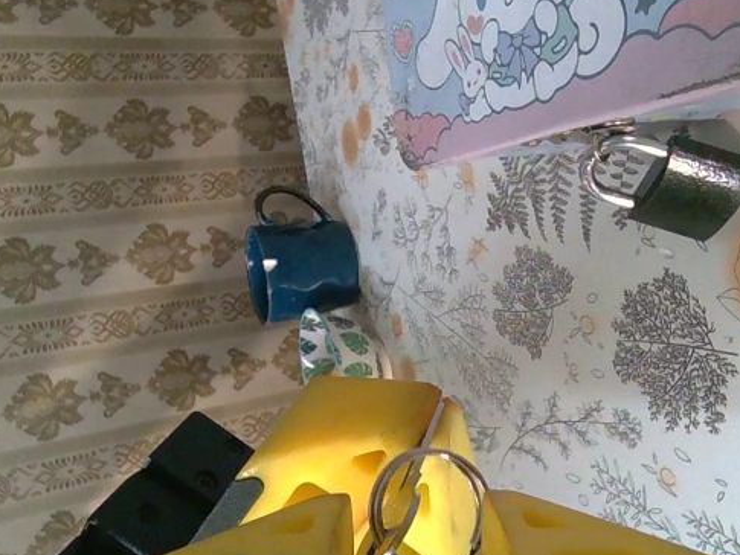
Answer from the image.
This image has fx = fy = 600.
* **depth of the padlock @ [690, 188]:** 179mm
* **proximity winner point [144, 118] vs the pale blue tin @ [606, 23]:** the pale blue tin @ [606, 23]
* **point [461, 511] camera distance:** 113mm
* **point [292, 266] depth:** 508mm
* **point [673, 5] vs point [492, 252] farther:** point [492, 252]
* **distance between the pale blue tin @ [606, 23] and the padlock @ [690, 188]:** 70mm
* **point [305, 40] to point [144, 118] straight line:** 222mm
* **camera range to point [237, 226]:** 707mm
